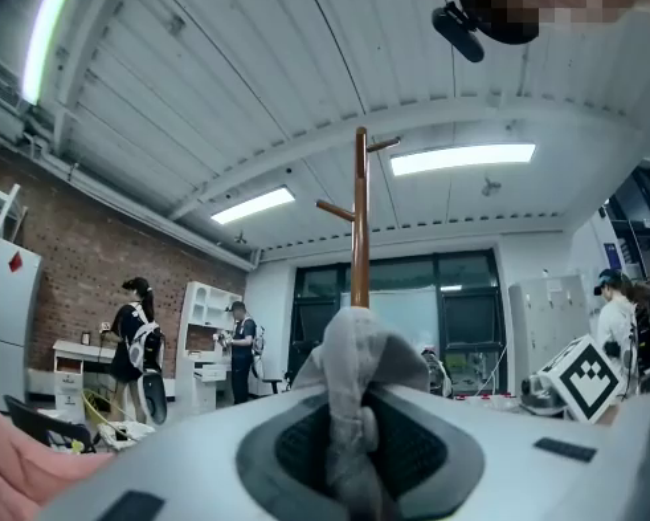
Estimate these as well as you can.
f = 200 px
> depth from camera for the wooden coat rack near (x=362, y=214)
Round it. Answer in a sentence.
I'd estimate 0.4 m.
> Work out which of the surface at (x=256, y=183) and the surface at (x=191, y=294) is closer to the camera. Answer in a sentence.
The surface at (x=256, y=183) is nearer.
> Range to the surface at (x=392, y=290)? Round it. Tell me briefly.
Depth: 2.9 m.
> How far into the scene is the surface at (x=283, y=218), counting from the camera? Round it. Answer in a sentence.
It's about 2.8 m away.
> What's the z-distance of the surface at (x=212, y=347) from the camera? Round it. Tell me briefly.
2.8 m or so.
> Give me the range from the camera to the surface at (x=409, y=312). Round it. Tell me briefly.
Somewhere near 2.7 m.
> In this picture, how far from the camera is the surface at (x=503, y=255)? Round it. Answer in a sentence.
It's 2.1 m away.
